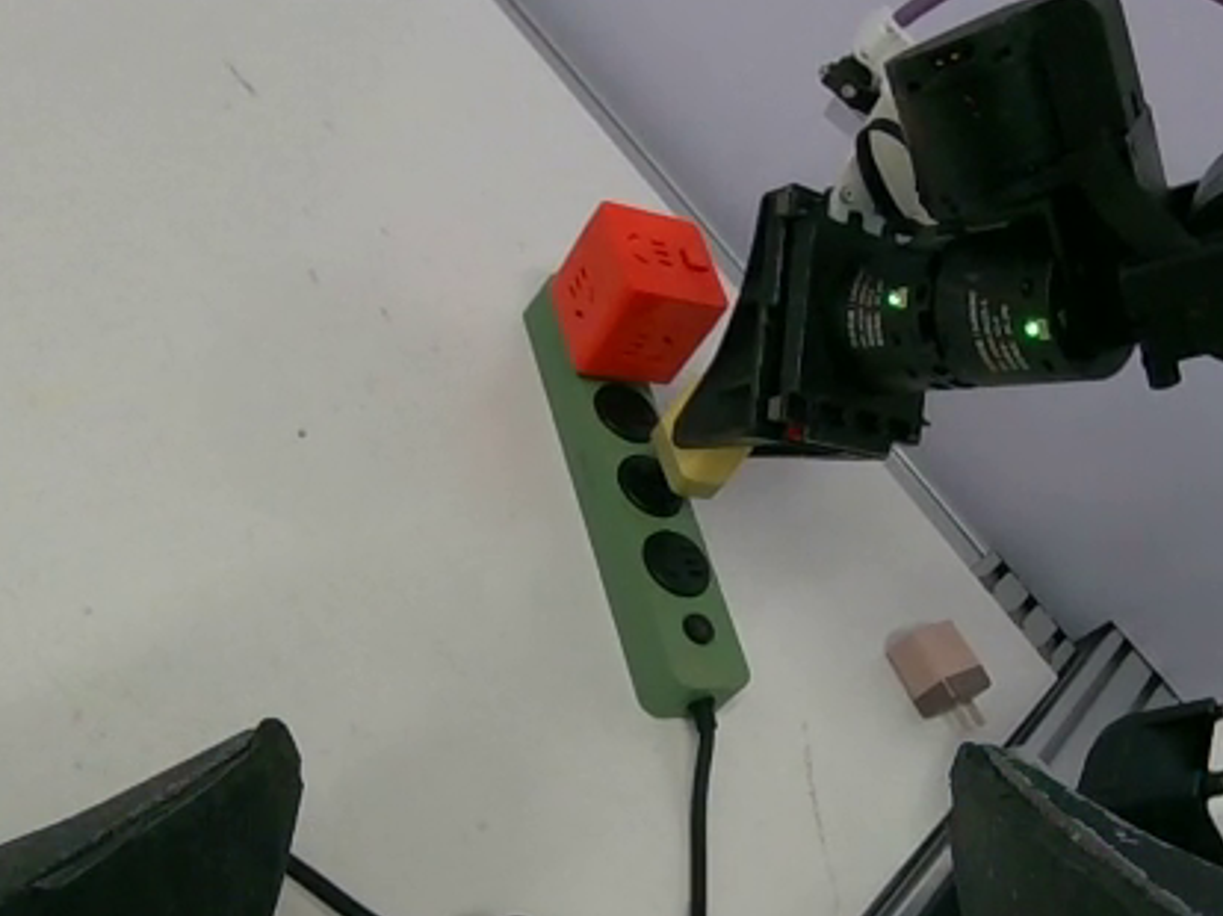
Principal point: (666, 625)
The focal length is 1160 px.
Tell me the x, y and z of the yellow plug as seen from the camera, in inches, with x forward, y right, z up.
[20.9, 0.6, 2.8]
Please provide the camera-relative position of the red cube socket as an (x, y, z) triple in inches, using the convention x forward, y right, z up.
[21.2, -0.4, 6.0]
